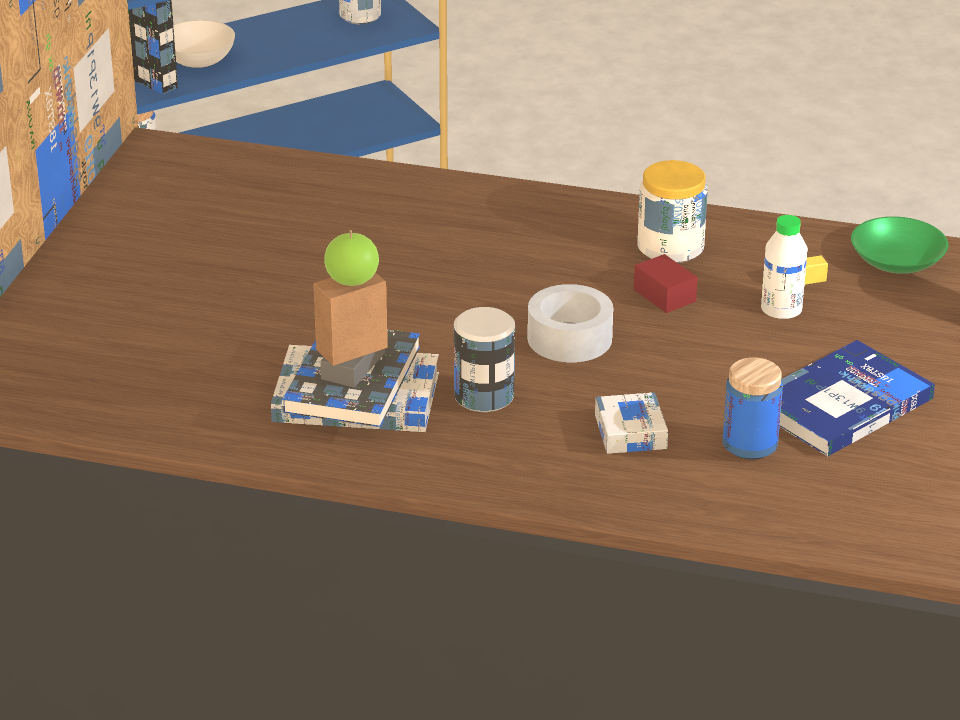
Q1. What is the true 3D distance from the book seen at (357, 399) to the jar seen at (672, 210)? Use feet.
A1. 1.8 feet

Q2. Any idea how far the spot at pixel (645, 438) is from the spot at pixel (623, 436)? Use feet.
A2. 0.1 feet

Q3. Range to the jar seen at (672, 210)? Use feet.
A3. 10.7 feet

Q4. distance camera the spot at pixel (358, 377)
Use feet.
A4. 9.9 feet

